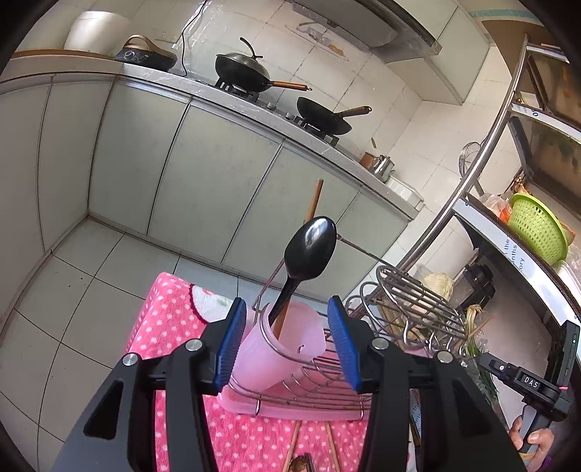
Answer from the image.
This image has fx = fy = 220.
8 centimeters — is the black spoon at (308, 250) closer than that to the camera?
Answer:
No
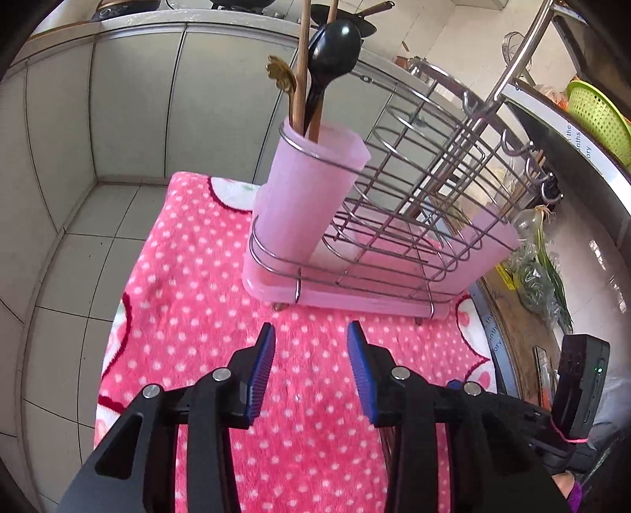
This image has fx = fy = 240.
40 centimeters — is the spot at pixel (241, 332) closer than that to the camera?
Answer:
Yes
